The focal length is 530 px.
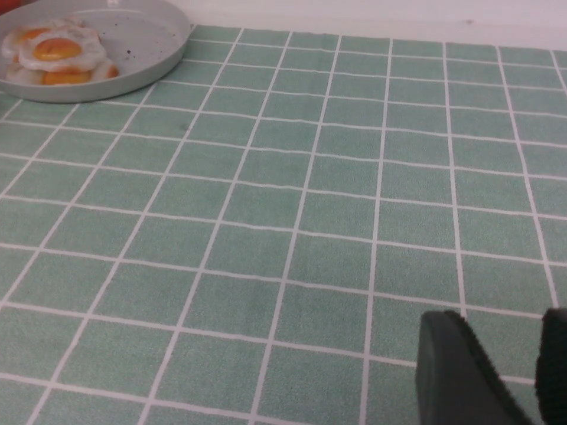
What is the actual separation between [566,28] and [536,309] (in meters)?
0.337

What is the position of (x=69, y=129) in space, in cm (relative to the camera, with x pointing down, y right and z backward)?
(-6.3, -16.1, -40.8)

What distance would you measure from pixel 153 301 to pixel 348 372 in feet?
0.360

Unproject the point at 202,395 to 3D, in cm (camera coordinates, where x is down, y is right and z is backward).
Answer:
(8.4, -3.7, -24.6)

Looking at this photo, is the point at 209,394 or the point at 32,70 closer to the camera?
the point at 209,394

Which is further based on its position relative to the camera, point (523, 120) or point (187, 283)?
point (523, 120)

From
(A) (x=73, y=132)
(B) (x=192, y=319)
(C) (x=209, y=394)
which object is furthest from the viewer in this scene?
(A) (x=73, y=132)

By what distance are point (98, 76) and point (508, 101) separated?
0.333m

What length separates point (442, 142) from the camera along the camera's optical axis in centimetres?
39.3

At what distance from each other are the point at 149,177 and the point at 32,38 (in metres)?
0.217

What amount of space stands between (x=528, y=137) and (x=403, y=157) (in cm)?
9.8

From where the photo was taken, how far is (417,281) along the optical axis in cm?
29.5

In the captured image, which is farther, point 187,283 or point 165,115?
point 165,115

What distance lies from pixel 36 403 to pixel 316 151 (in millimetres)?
236

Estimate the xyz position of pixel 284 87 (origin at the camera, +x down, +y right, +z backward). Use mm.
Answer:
(-106, 1, -454)

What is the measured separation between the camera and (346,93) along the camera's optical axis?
1.459 feet

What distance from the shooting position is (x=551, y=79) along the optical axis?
0.459 metres

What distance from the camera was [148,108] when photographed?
43.1cm

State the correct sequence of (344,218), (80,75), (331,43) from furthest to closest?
(331,43), (80,75), (344,218)

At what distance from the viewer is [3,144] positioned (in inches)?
15.50

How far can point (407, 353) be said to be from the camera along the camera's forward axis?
0.858 ft

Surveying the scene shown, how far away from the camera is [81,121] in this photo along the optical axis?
1.366ft

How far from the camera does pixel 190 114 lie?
1.388ft
